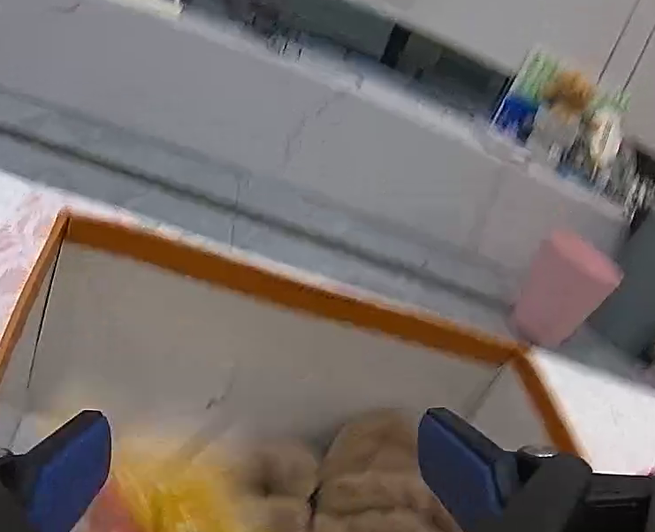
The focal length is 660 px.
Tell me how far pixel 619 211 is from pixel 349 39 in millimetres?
894

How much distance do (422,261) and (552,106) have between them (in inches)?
23.31

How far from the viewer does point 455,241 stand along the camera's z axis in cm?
175.2

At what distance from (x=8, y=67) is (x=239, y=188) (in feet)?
2.104

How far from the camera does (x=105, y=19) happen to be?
4.554 ft

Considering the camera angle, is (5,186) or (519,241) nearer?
(5,186)

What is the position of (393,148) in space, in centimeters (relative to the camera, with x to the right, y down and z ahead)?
(16.4, -28.5, 160.8)

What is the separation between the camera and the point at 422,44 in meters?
1.738

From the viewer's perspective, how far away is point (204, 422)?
0.276m

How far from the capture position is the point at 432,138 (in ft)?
5.256

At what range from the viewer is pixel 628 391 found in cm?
57.5

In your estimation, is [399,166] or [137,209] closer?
[137,209]

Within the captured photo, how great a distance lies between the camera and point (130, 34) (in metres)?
1.413

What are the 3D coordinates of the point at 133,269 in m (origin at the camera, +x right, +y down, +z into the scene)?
(-0.071, 0.001, 0.236)

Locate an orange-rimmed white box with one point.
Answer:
[290,285]

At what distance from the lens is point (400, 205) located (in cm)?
168.8

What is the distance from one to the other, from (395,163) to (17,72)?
954mm
